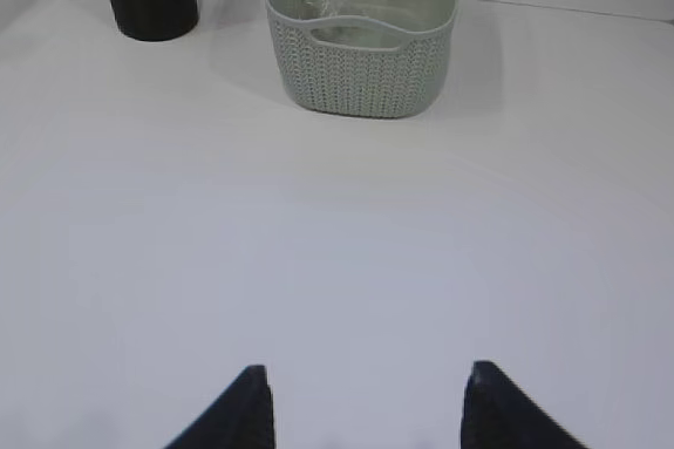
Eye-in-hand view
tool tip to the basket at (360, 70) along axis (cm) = 37.8
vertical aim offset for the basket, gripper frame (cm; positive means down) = -2.0
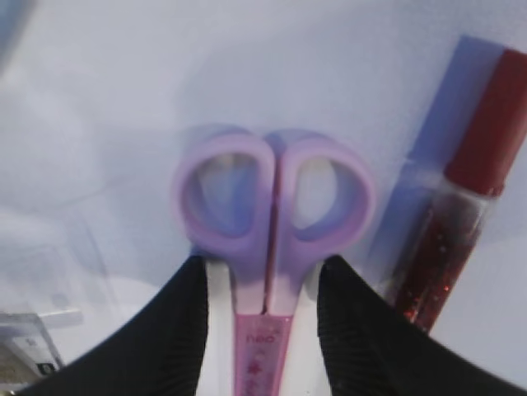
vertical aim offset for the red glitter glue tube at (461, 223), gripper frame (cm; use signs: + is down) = -2.2
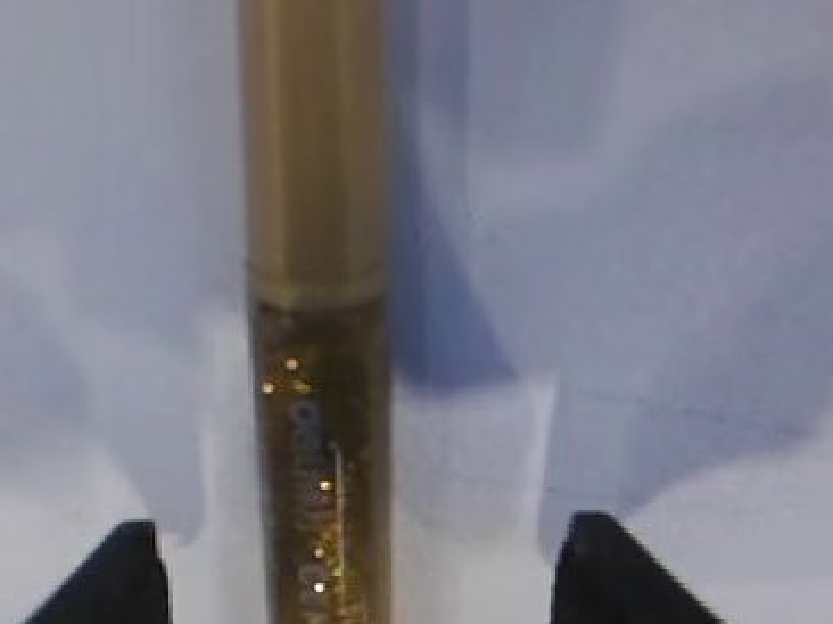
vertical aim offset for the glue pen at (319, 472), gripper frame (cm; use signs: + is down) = -1.1
